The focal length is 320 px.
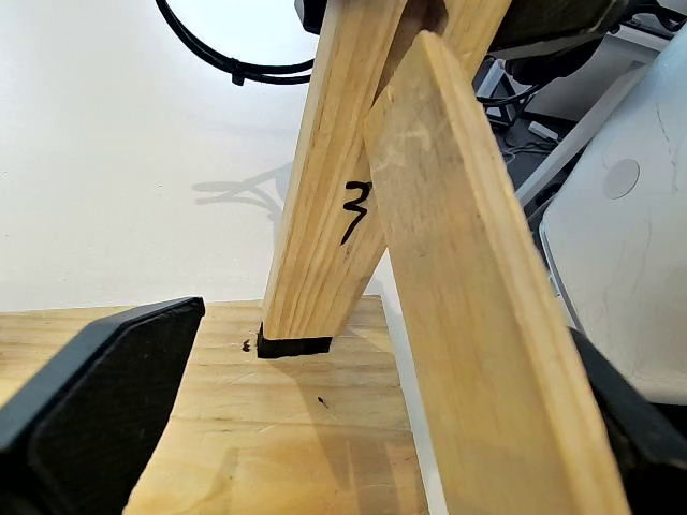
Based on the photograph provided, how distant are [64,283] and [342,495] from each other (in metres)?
0.18

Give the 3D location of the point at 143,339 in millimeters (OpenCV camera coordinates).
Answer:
(-44, 13, 73)

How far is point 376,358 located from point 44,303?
0.588 feet

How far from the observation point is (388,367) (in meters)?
0.19

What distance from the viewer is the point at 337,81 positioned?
84mm

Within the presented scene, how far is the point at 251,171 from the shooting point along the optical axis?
0.25 meters

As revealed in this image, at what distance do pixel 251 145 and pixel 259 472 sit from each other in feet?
0.75

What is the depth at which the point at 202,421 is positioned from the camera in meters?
0.16

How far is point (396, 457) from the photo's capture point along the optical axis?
16.6 centimetres

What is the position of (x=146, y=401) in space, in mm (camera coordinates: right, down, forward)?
(-44, 27, 74)

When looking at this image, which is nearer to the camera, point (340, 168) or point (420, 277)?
point (420, 277)

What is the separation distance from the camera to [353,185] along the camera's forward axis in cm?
10.8

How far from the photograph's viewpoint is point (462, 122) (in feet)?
0.20

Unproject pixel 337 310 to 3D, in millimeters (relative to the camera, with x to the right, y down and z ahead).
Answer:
(-3, 14, 158)

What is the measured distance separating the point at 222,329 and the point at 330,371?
0.210 feet

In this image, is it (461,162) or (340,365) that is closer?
(461,162)

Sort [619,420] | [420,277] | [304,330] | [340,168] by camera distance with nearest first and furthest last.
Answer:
1. [619,420]
2. [420,277]
3. [340,168]
4. [304,330]

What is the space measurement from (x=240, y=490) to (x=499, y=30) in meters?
0.19

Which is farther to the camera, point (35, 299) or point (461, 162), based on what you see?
point (35, 299)

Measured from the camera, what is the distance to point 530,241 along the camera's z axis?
0.06m

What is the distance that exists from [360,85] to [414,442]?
168 millimetres

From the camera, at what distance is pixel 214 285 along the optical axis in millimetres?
195

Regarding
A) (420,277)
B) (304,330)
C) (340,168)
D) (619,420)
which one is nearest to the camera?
(619,420)
